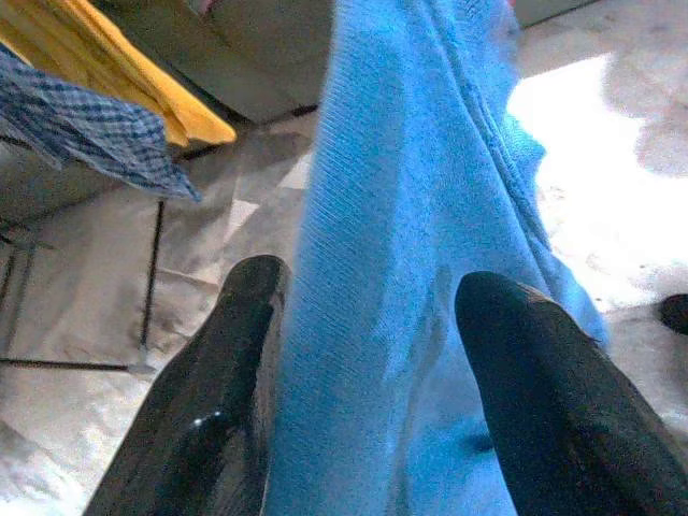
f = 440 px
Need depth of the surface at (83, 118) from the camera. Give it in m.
The depth at the surface at (83, 118) is 0.583 m.

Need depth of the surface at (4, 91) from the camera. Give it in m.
The depth at the surface at (4, 91) is 0.618 m.

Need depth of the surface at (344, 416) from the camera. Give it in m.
The depth at the surface at (344, 416) is 0.076 m.

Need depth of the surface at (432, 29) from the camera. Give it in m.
The depth at the surface at (432, 29) is 0.095 m.

